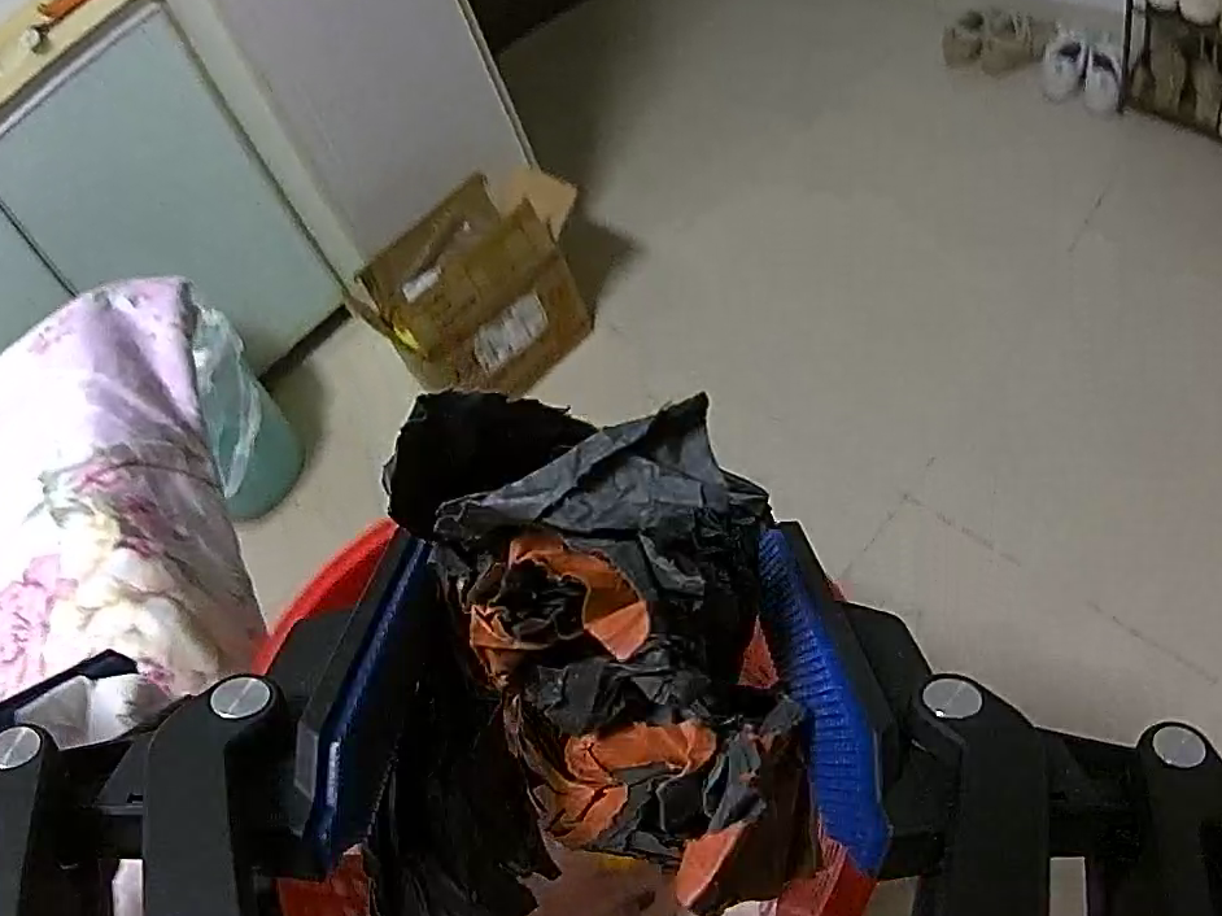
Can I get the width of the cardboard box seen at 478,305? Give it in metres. Around 0.307 metres
